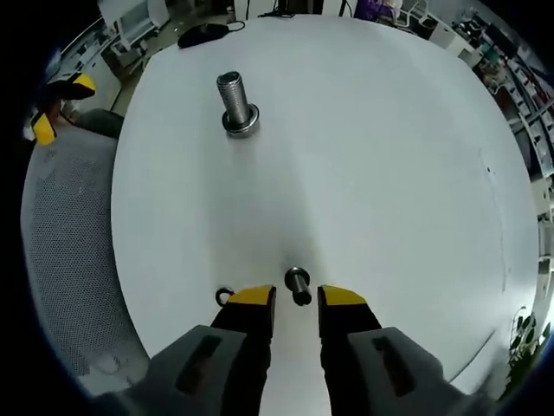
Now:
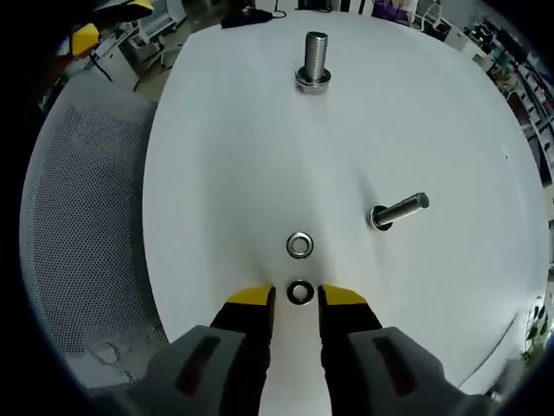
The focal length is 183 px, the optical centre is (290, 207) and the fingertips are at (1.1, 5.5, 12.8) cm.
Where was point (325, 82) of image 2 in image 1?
[251, 124]
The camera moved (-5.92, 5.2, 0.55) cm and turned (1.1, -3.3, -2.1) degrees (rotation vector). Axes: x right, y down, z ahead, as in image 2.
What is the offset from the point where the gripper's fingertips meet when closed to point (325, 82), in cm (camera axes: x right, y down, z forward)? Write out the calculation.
Same point in image 1: (251, 124)
Lens distortion: too large to triangulate
Estimated depth ≈ 14.9 cm
Right of the camera ≈ 3.4 cm
Down from the camera ≈ -12.3 cm
From the fingertips = (right, down, depth) - fingertips = (3.4, -12.3, 14.9) - (1.1, 5.5, 12.8) = (2.3, -17.8, 2.1) cm
Between the fingers? no
